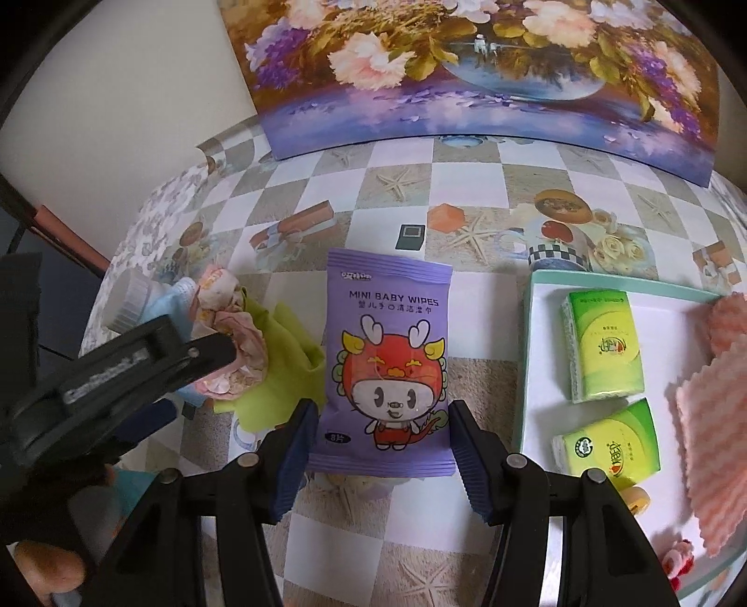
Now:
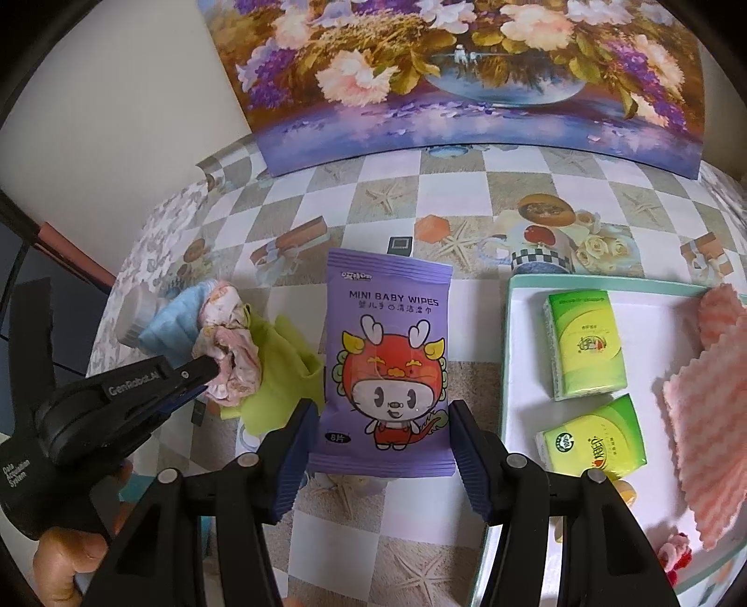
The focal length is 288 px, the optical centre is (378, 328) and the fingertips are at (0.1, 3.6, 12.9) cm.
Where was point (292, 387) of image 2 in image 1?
[291, 384]
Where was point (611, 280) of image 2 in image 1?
[630, 282]
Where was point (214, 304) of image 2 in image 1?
[210, 289]
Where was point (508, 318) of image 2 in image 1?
[528, 315]
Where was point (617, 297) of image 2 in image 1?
[635, 299]
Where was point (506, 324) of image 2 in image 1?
[525, 321]
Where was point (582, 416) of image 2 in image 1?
[601, 420]
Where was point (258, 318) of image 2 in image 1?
[257, 305]
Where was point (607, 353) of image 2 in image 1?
[627, 356]
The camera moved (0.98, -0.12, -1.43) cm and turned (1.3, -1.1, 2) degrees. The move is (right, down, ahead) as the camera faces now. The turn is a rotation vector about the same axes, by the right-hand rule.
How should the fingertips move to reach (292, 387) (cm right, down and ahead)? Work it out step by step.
In image 1: (291, 384)
Lens distortion: small
Without the rotation = (291, 384) rotated by (-1.3, 1.1, -2) degrees = (299, 393)
Disparity in x = 299 - 292 = 7 px, too small to triangulate
Depth by eye ≈ 20.2 cm
Right of the camera ≈ -6.4 cm
Down from the camera ≈ 4.4 cm
From the fingertips = (right, down, depth) - fingertips = (-6.4, 4.4, 20.2) - (0.1, 3.6, 12.9) = (-6.5, 0.8, 7.3) cm
Between the fingers? no
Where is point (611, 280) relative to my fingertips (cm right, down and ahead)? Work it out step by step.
In image 1: (630, 282)
Lens distortion: too large to triangulate
Depth by eye ≈ 13.7 cm
Right of the camera ≈ 14.9 cm
Down from the camera ≈ -3.0 cm
From the fingertips = (right, down, depth) - fingertips = (14.9, -3.0, 13.7) - (0.1, 3.6, 12.9) = (14.8, -6.6, 0.8) cm
Between the fingers? no
